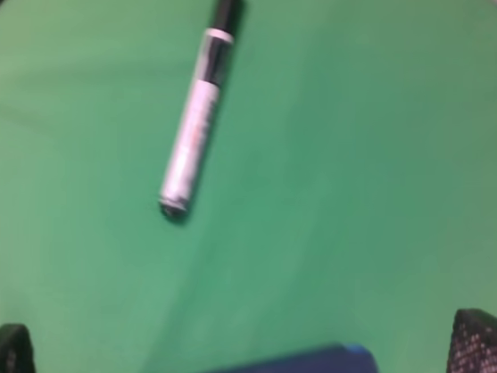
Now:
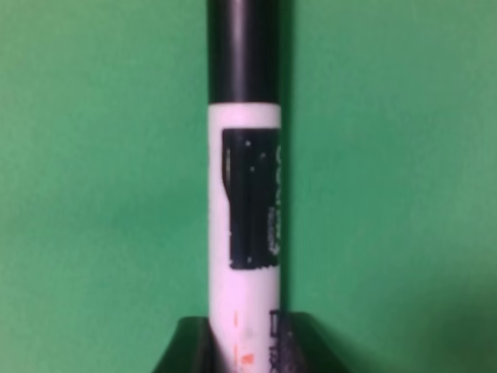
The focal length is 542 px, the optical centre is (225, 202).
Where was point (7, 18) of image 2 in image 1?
[126, 4]
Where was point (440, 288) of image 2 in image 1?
[282, 111]
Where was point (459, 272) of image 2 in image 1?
[289, 105]
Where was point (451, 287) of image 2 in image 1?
[287, 111]
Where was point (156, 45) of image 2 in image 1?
[179, 16]
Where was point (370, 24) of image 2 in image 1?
[256, 14]
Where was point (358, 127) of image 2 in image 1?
[251, 50]
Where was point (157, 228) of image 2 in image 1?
[176, 82]
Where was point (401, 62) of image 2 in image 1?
[267, 28]
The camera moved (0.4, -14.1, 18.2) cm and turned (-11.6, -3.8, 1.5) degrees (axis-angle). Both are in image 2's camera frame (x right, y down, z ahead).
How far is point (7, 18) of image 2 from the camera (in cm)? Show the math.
In image 1: (126, 4)
Lens distortion: small
Corrected for the turn = (126, 4) rotated by (11.6, 3.8, -1.5) degrees = (148, -127)
Parallax in y = -127 - 18 = -145 px
Pixels from centre = -127 - 202 = -329 px
Depth = (focal length * move down - pixels from centre * move ahead) / parallax = (542 * (-14.1) - (-329) * 18.2) / (-145) = (-7642.2 - (-5987.8)) / (-145) = -1654.4 / (-145) = 11.4 cm
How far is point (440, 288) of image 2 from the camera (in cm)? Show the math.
In image 1: (282, 111)
Lens distortion: small
Corrected for the turn = (282, 111) rotated by (11.6, 3.8, -1.5) degrees = (319, -11)
Parallax in y = -11 - 288 = -299 px
Pixels from centre = -11 - 202 = -213 px
Depth = (focal length * move down - pixels from centre * move ahead) / parallax = (542 * (-14.1) - (-213) * 18.2) / (-299) = (-7642.2 - (-3876.6)) / (-299) = -3765.6 / (-299) = 12.6 cm
